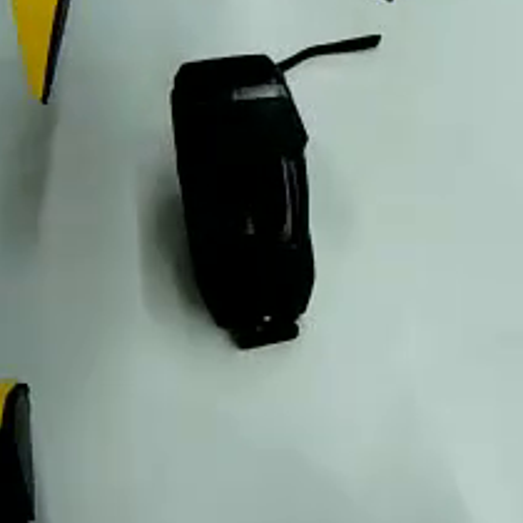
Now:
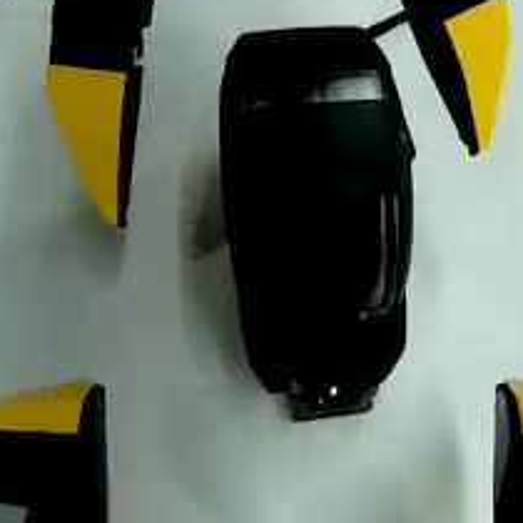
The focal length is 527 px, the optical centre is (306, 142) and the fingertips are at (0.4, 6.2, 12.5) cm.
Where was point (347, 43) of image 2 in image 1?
[256, 62]
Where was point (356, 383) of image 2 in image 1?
[285, 308]
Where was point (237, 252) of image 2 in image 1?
[189, 221]
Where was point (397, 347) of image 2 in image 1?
[308, 278]
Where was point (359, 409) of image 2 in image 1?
[290, 335]
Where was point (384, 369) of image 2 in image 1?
[304, 299]
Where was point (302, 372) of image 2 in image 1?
[244, 303]
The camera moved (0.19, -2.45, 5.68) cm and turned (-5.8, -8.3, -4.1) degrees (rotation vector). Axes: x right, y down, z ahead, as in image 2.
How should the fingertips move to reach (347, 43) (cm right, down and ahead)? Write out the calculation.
Same point in image 1: (256, 62)
Lens distortion: small
With the camera's turn undone = (256, 62) rotated by (5.8, 8.3, 4.1) degrees = (340, 6)
Parallax in y = 6 - 43 = -37 px
Pixels from centre = 6 - 142 = -136 px
Depth = (focal length * move down - pixels from centre * move ahead) / parallax = (527 * (-2.45) - (-136) * 5.68) / (-37) = (-1291.15 - (-772.48)) / (-37) = -518.67 / (-37) = 14.0 cm
Right of the camera = (x - centre x) * depth / focal length = (347 - 306) * 14.0 / 527 = 1.1 cm
Down from the camera = (y - centre y) * depth / focal length = (43 - 142) * 14.0 / 527 = -2.6 cm
From the fingertips = (right, down, depth) - fingertips = (1.1, -2.6, 14.0) - (0.4, 6.2, 12.5) = (0.7, -8.8, 1.5) cm
Between the fingers? no
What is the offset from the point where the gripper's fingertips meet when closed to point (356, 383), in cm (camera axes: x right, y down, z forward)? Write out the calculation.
Same point in image 1: (285, 308)
Lens distortion: too large to triangulate
Depth by eye ≈ 13.2 cm
Right of the camera ≈ 1.4 cm
Down from the camera ≈ 6.5 cm
From the fingertips = (right, down, depth) - fingertips = (1.4, 6.5, 13.2) - (0.4, 6.2, 12.5) = (1.0, 0.3, 0.7) cm
Between the fingers? maybe
